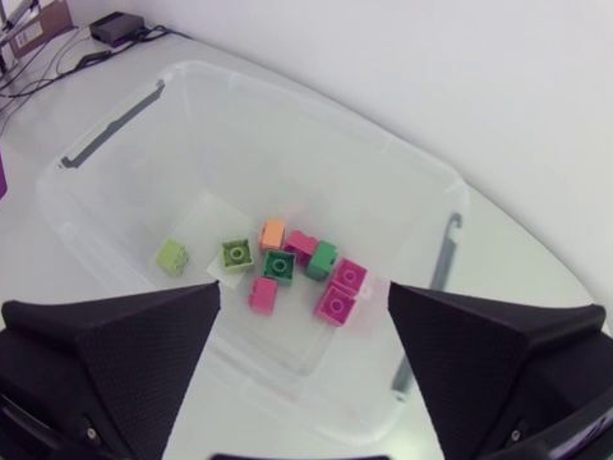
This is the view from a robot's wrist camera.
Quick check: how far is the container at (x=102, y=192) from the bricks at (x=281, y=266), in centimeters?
19.8

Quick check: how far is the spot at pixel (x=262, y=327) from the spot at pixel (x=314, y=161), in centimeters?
17.7

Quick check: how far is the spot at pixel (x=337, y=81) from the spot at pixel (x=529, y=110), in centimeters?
32.6

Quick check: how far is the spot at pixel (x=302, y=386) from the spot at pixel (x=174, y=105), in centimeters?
30.8

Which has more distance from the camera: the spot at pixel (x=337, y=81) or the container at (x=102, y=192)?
spot at pixel (x=337, y=81)

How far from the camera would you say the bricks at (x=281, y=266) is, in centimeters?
30.9

